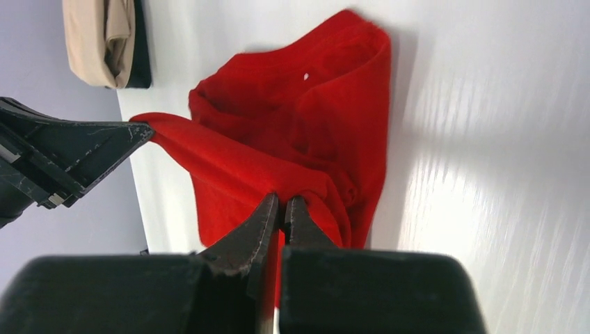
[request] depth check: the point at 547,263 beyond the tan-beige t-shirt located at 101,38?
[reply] Nope
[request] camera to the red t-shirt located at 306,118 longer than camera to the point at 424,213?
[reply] Yep
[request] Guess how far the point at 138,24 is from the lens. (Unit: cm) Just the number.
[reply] 42.1
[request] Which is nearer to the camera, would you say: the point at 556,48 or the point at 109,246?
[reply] point at 556,48
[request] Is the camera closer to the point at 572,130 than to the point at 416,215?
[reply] Yep
